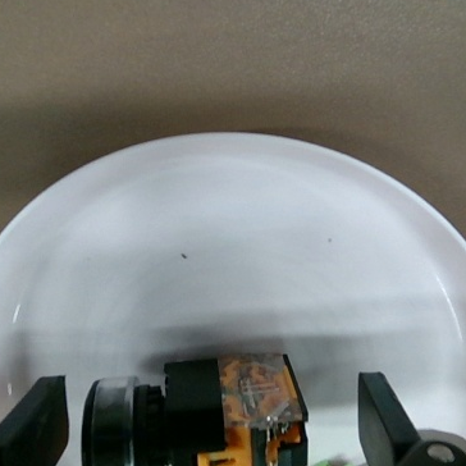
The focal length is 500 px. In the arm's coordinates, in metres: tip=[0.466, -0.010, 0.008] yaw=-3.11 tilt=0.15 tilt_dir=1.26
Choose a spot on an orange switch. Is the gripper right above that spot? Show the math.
Orange switch: pixel (197, 425)
Spot straight below the gripper: (212, 383)
Gap right in the picture ≈ -0.002 m
Gap up in the picture ≈ -0.003 m
Picture right, in the arm's axes = (cos(yaw), sin(yaw)) = (cos(-3.11), sin(-3.11)) = (-1.000, -0.032)
Picture up, in the arm's axes = (-sin(yaw), cos(yaw)) = (0.032, -1.000)
Move = gap right × picture right + gap up × picture up = -0.002 × (-1.000, -0.032) + (-0.003) × (0.032, -1.000) = (0.002, 0.003) m
New position = tip + move = (0.466, -0.010) + (0.002, 0.003) = (0.468, -0.007) m
Length of the move = √(0.002² + 0.003²) = 0.004 m
Lined up (within 0.02 m)? 0.004 < 0.02, so yes
